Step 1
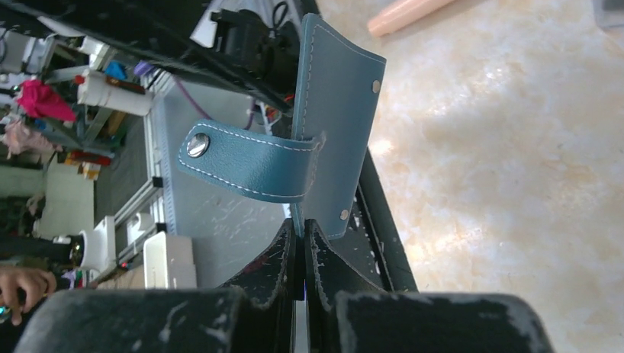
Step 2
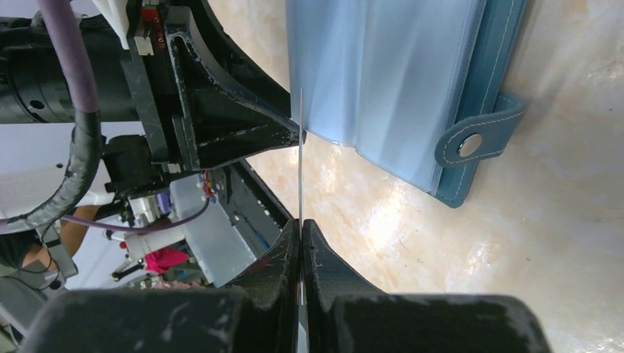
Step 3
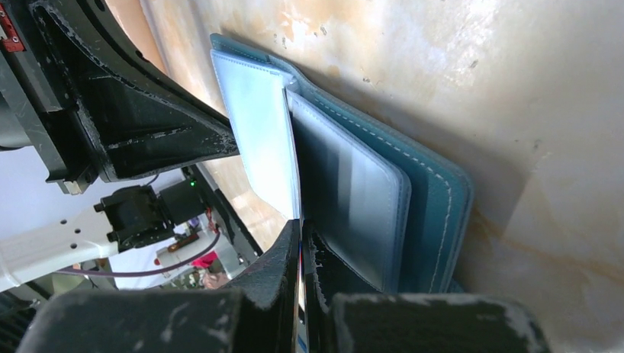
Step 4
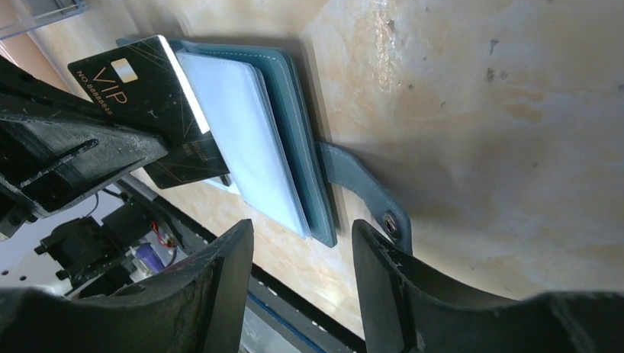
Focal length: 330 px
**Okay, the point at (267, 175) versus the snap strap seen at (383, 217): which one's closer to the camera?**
The snap strap seen at (383, 217)

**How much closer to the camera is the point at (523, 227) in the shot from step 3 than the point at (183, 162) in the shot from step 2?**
139 mm

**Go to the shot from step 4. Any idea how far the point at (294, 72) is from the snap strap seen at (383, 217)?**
64 mm

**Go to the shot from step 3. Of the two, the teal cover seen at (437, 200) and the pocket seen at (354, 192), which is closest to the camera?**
The teal cover

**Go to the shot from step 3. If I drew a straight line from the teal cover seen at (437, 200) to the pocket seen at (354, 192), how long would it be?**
34 mm

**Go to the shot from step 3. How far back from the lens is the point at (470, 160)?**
77 mm

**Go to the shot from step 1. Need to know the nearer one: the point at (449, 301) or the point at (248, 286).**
The point at (449, 301)

